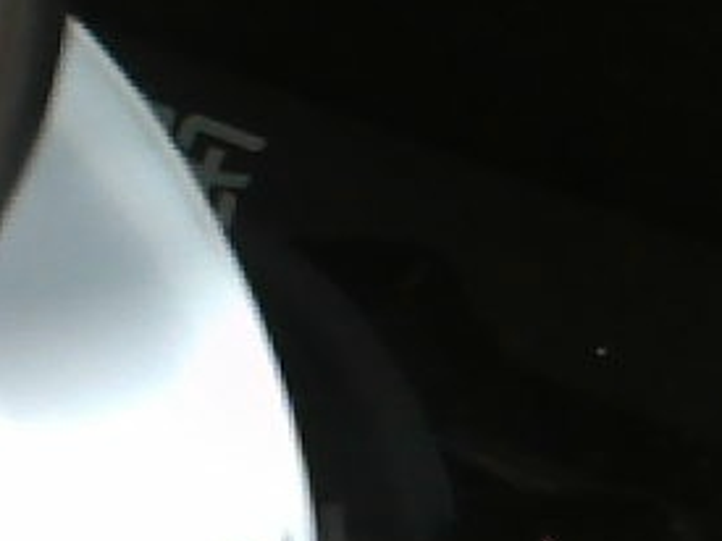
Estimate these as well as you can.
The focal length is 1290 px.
In camera coordinates, the spot at pixel column 458, row 476 has a depth of 18 centimeters.
The spot at pixel column 300, row 87 is at a depth of 20 centimeters.
Along the camera's viewing axis, the spot at pixel column 681, row 429 is 18 centimeters out.
The spot at pixel column 392, row 214 sits 19 centimeters from the camera.
From the lens, the spot at pixel column 639, row 437 is about 18 centimeters away.
The spot at pixel column 455, row 127 sits 19 centimeters from the camera.
The straight-line distance between the spot at pixel column 681, row 429 and the spot at pixel column 300, row 87 is 8 centimeters.
